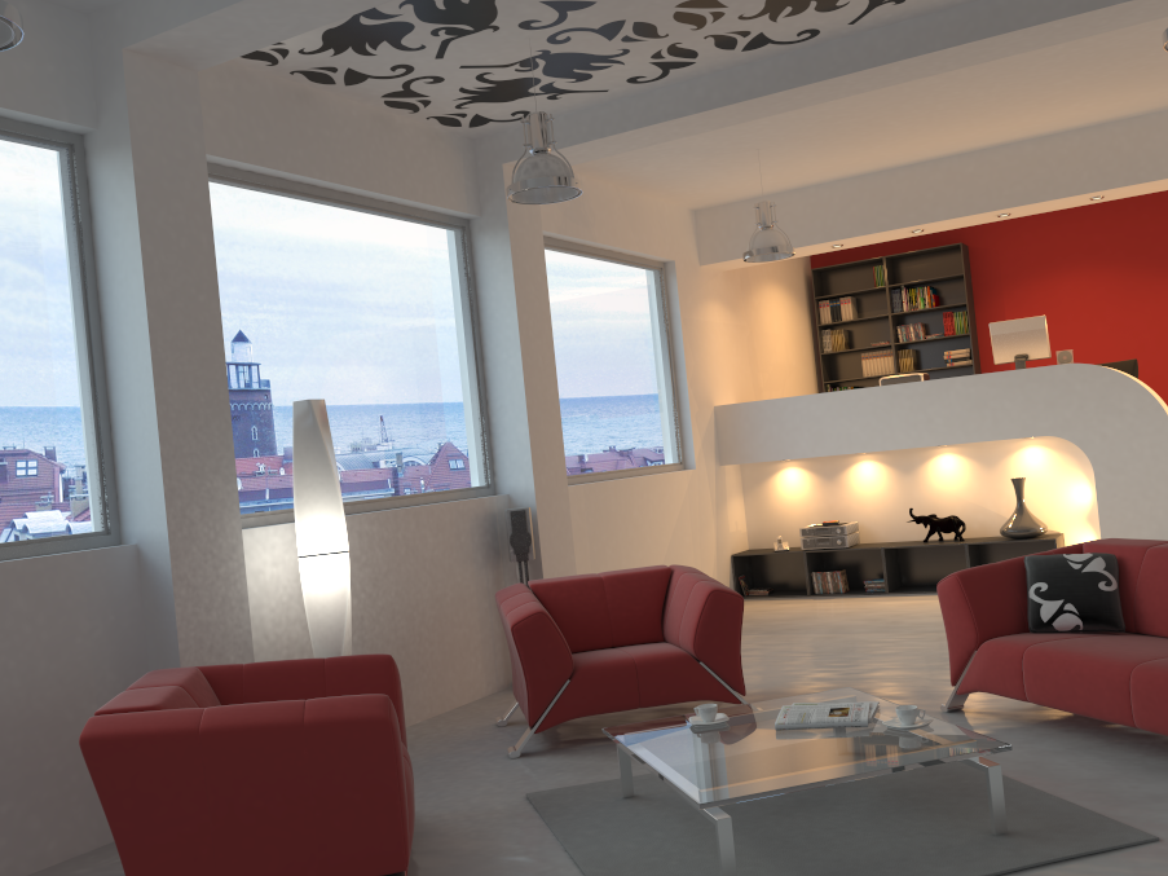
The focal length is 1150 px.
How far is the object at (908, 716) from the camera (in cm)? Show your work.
Edges: (883, 723), (929, 722)
Real size ≈ 16.6 cm
Size in the image = sqrt((929 - 883)^2 + (723 - 722)^2) = 46 px
Depth = focal length * real size / size in the image = 1150 * 16.6 / 46 = 415.0 cm
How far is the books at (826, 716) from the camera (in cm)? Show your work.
Edges: (777, 717), (874, 713)
Real size ≈ 37.2 cm
Size in the image = sqrt((874 - 777)^2 + (717 - 713)^2) = 97 px
Depth = focal length * real size / size in the image = 1150 * 37.2 / 97 = 441.0 cm
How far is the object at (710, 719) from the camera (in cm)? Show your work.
Edges: (687, 720), (728, 720)
Real size ≈ 16.3 cm
Size in the image = 728 - 687 = 41 px
Depth = focal length * real size / size in the image = 1150 * 16.3 / 41 = 457.2 cm
